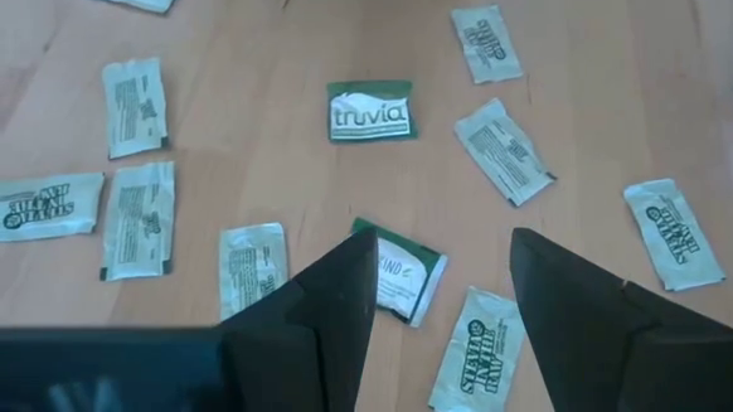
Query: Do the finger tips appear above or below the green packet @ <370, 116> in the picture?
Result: below
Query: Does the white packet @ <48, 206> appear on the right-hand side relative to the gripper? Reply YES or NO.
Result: NO
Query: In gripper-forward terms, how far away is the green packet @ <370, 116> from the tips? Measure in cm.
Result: 14.5
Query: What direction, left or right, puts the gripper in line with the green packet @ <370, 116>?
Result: left
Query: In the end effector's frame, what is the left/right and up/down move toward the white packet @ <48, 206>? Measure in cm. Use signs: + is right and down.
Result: (-19.6, 3.1)
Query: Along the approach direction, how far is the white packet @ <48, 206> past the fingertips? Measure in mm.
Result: 100
